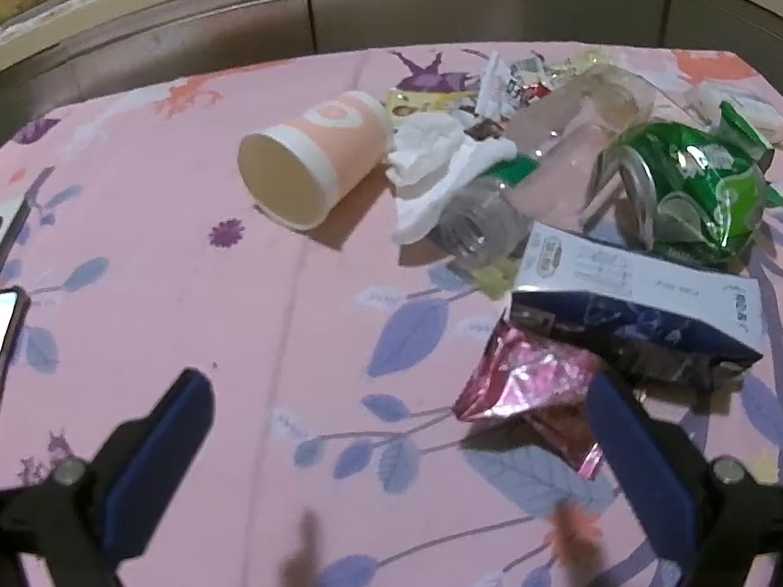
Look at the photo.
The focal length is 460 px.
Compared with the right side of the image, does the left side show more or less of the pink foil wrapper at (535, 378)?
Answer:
less
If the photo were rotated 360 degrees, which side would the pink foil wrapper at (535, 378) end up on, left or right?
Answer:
right
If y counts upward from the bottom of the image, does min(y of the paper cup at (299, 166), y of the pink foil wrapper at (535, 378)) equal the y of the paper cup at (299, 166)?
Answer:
no
